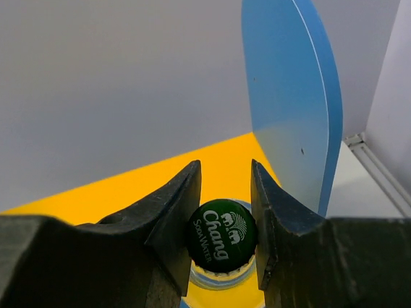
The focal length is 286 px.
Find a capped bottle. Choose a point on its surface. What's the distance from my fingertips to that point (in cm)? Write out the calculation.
Where the fingertips would meet: pixel (225, 168), depth ≈ 14.9 cm
Capped bottle: pixel (222, 239), depth ≈ 10.2 cm
Forward = object depth − fingertip depth = 10.2 − 14.9 = -4.7 cm
Right of the fingertips ≈ 0.1 cm
Down from the fingertips ≈ 2.0 cm
Distance = √(forward² + right² + down²) = √((-4.7)² + 0.1² + 2.0²) = 5.1 cm
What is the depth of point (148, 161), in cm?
64.8
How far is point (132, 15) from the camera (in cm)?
43.2
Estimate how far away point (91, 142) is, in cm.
57.0
